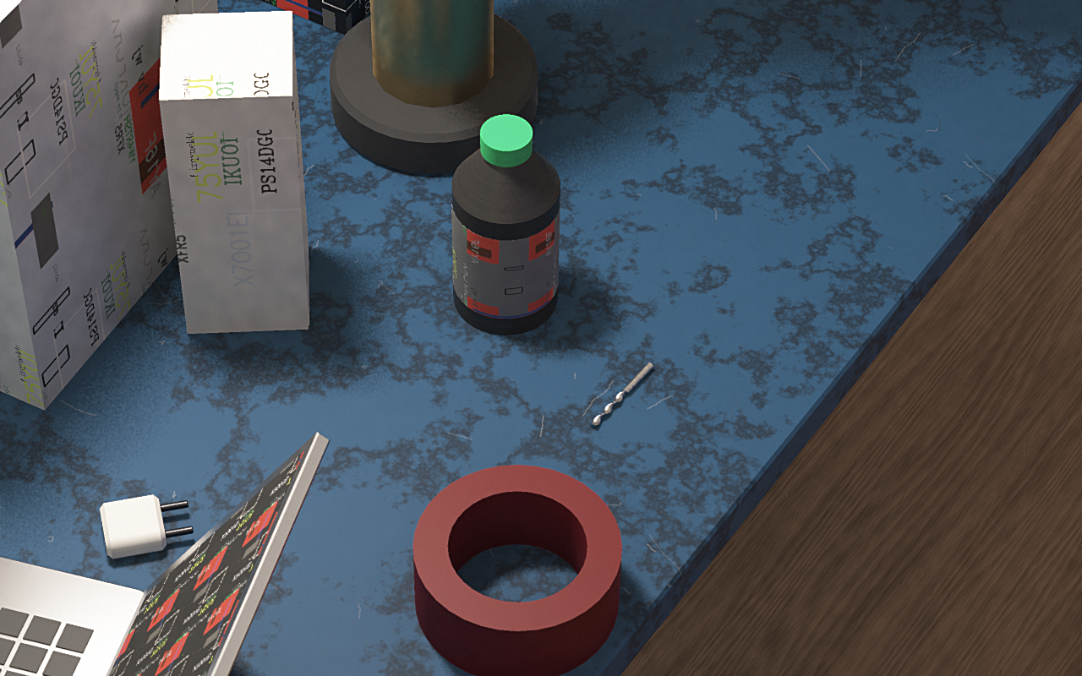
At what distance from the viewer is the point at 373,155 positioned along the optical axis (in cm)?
179.9

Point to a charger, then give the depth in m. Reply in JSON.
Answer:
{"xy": [138, 526], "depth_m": 1.589}

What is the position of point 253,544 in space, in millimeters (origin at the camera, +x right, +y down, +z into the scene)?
(-142, 102, 1396)

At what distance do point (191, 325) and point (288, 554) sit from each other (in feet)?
0.587

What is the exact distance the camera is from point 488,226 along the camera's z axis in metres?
1.641

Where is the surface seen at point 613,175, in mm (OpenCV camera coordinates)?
(46, -103, 1801)

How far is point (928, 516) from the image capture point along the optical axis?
2.462m

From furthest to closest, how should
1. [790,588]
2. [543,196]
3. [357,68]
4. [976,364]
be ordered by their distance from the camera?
[976,364] → [790,588] → [357,68] → [543,196]

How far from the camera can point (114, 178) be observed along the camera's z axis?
163.8 cm

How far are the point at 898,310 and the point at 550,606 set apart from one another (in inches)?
13.58

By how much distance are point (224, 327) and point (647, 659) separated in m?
0.762

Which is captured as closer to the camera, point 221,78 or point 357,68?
point 221,78

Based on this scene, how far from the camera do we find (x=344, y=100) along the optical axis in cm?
179.5

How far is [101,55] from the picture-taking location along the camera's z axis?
5.151ft

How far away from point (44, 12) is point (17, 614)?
1.078 feet

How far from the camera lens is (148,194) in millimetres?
1684

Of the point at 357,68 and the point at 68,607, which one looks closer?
the point at 68,607

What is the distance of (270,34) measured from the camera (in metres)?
1.597
